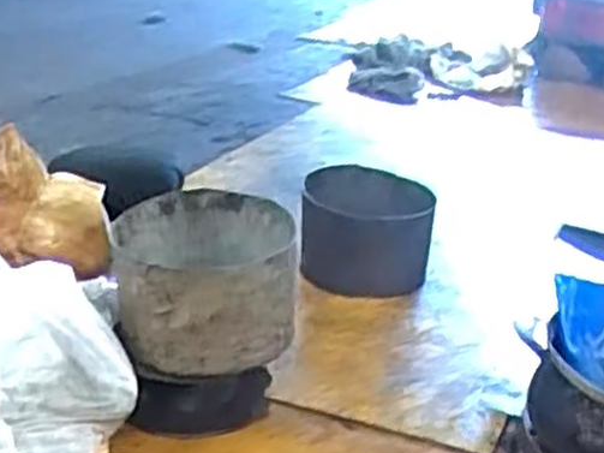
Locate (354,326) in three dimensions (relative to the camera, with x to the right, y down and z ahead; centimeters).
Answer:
(9.7, 18.3, 167.5)

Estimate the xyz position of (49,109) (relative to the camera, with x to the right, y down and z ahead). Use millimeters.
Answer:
(-680, -315, 2497)

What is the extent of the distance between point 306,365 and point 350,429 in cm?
17.4

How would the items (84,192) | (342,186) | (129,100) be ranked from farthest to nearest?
1. (129,100)
2. (342,186)
3. (84,192)

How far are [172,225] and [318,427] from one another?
0.392 meters

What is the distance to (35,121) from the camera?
8.172 feet

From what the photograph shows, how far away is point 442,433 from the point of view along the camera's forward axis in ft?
4.658

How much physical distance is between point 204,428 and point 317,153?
126.7cm

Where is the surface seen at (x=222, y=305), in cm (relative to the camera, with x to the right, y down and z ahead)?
(-11.0, 11.0, 127.8)

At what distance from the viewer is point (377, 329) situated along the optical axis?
5.470ft

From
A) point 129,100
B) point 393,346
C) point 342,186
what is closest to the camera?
point 393,346

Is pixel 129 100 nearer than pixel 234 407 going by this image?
No

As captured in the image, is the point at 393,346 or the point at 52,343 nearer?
the point at 52,343

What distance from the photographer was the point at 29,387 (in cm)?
118.2

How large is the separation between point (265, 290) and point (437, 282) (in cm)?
65.0

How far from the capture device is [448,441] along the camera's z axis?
1408 millimetres

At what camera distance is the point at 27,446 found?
115.1 cm

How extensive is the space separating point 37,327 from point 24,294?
2.02 inches

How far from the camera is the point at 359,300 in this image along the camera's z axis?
176.2 centimetres

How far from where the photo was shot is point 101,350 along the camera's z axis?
1.288 m

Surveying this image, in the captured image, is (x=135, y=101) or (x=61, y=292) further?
(x=135, y=101)

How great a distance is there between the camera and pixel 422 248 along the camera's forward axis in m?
1.768

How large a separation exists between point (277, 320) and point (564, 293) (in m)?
0.438
